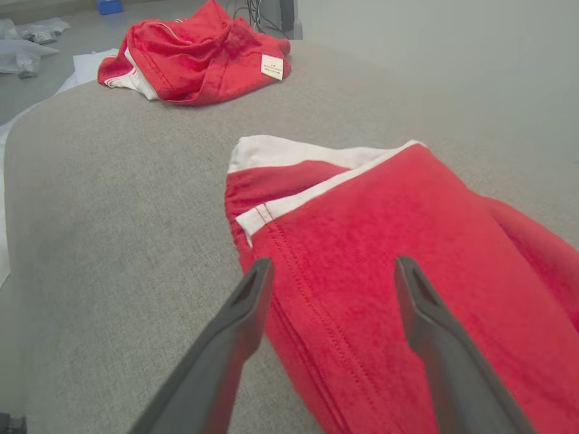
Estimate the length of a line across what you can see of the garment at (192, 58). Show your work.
Real span ≈ 21.0 cm
Endpoints: (106, 86), (265, 35)
Apparent span = √((265 - 106)² + (86 - 35)²) = 167 px
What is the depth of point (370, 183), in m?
0.17
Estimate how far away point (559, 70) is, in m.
0.48
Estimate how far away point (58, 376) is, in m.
0.16
